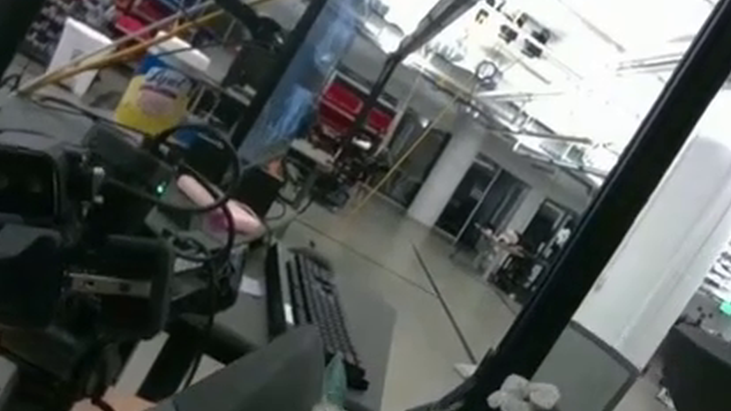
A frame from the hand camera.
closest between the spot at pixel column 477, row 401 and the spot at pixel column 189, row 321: the spot at pixel column 477, row 401
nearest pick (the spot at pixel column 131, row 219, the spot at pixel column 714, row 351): the spot at pixel column 714, row 351
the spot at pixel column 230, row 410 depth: 0.072 m
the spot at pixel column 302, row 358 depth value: 0.092 m
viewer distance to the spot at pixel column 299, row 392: 0.092 m
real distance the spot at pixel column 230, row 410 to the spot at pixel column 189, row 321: 0.724 m
